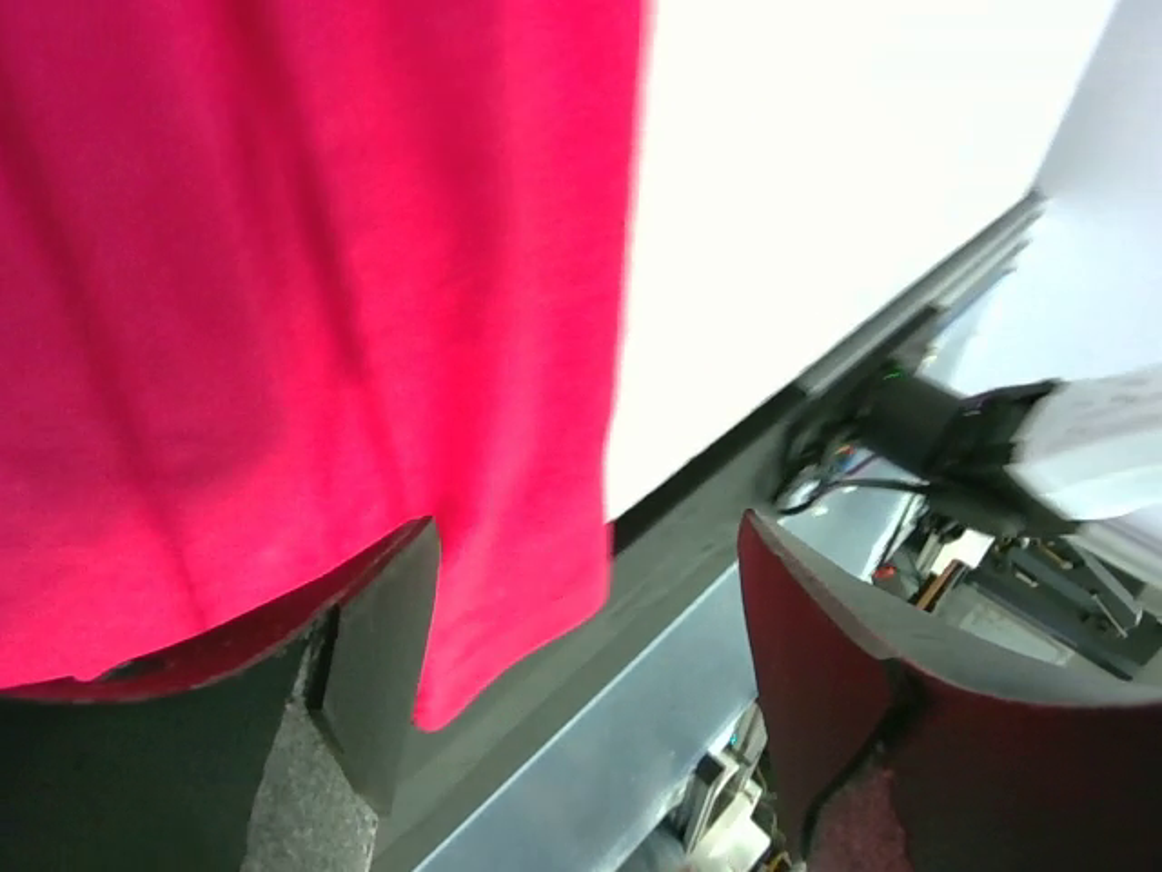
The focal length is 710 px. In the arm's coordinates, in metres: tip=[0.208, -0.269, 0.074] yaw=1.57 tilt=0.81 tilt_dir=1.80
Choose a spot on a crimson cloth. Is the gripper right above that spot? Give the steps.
Crimson cloth: pixel (316, 235)
Where the gripper would land: (412, 402)
Offset right in the image ≈ -0.014 m
Offset up in the image ≈ 0.050 m
Image right, in the arm's axes = (cos(yaw), sin(yaw)) = (cos(1.57), sin(1.57)) = (0.001, 1.000)
Image up, in the arm's axes = (-sin(yaw), cos(yaw)) = (-1.000, 0.001)
Move = offset right · image right + offset up · image up = -0.014 · (0.001, 1.000) + 0.050 · (-1.000, 0.001) = (-0.050, -0.014) m
Target = tip + move = (0.208, -0.269) + (-0.050, -0.014) = (0.158, -0.283) m
Distance to move = √((-0.050)² + (-0.014)²) = 0.052 m
Lined up (within 0.02 m)? 0.052 ≥ 0.02, so no
